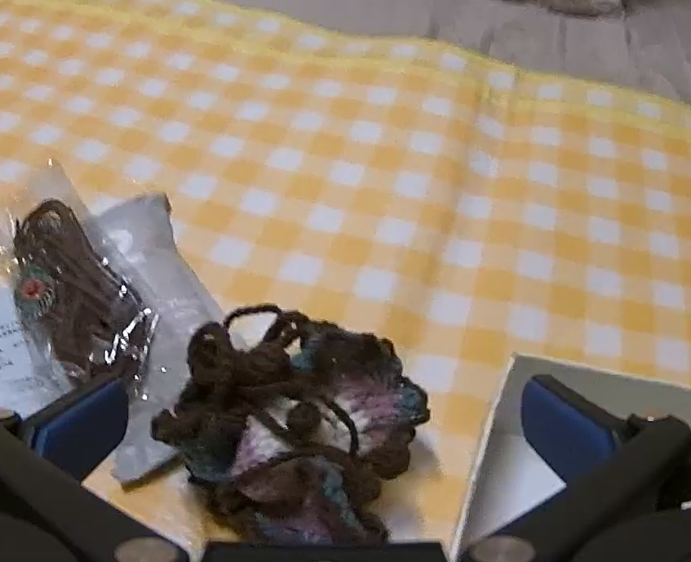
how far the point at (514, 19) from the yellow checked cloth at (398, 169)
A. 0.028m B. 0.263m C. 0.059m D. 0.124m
B.

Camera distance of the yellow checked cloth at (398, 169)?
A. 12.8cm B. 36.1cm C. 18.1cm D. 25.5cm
B.

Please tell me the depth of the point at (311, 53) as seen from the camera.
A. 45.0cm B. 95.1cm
A.

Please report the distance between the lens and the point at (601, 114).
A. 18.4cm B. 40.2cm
B.

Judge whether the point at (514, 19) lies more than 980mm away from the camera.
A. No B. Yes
A.

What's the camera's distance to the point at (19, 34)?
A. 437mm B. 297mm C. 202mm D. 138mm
A.

